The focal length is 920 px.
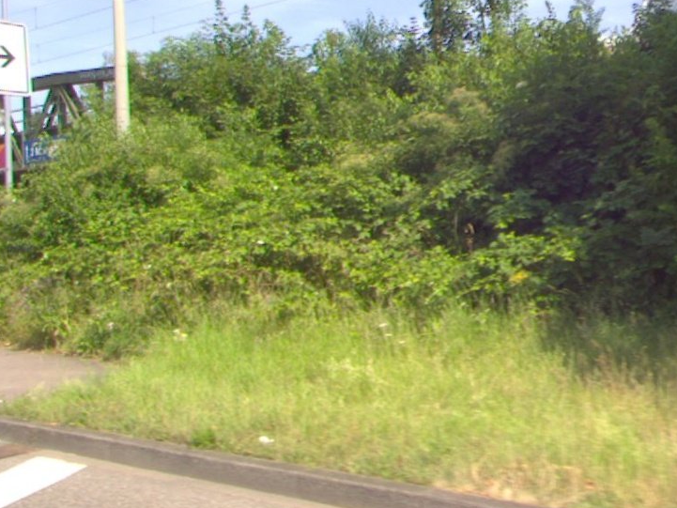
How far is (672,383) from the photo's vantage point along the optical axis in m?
7.35

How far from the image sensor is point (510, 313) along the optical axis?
10441 mm

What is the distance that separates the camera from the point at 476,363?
8.75 m

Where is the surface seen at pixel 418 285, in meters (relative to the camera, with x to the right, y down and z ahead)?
(0.91, 0.35, 10.58)

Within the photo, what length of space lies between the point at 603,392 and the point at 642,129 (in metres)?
4.83

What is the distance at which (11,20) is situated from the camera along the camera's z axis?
1226 cm

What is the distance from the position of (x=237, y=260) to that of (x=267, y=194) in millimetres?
3413

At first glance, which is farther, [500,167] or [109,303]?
[109,303]

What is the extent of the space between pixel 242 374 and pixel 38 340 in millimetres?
6699

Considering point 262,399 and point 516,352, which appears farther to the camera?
point 516,352

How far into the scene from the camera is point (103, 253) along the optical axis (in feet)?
51.1

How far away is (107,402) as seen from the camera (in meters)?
8.28

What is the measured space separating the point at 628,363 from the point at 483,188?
380 centimetres

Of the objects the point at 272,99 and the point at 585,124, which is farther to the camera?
the point at 272,99

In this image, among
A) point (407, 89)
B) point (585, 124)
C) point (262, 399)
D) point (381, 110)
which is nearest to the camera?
point (262, 399)

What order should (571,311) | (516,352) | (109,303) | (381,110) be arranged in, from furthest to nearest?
(381,110)
(109,303)
(571,311)
(516,352)

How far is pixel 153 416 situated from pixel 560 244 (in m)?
4.56

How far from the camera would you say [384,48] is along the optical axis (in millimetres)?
21648

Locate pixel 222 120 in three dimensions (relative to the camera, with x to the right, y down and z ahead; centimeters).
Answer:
(-257, -296, 2248)

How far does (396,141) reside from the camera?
14.5 m

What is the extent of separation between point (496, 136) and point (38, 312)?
7.19m

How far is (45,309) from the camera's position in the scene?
48.6 ft

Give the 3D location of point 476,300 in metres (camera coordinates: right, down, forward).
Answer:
(1.60, 0.53, 10.69)
